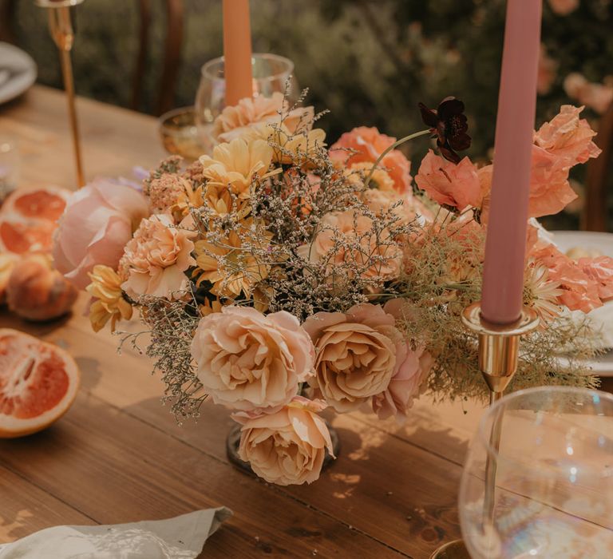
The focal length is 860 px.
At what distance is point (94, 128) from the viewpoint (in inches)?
71.7

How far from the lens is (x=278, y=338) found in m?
0.68

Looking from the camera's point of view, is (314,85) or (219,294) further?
(314,85)

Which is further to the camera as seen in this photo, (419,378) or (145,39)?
(145,39)

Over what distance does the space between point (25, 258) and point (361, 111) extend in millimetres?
2622

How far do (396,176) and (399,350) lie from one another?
28 centimetres

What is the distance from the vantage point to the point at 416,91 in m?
3.41

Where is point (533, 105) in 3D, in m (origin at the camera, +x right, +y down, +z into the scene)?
(0.14, -0.11, 0.53)

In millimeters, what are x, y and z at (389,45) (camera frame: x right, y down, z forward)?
(338, -949, 3482)

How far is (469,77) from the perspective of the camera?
10.3ft

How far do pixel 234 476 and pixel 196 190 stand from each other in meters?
0.31

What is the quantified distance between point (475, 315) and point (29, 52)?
433cm

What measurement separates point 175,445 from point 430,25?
2588 mm

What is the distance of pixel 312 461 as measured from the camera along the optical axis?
74 centimetres

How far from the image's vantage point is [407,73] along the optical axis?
336cm

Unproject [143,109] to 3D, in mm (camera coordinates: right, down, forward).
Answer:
(-787, -821, 4145)

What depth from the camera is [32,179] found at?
5.23ft

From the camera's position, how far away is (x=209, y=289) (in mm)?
799

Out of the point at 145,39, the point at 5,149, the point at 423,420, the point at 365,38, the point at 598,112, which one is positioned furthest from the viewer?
the point at 365,38

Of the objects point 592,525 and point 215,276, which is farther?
point 215,276

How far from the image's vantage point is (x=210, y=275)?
2.47 ft

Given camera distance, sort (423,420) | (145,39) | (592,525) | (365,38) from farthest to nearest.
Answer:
1. (365,38)
2. (145,39)
3. (423,420)
4. (592,525)

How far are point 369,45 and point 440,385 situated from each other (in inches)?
114
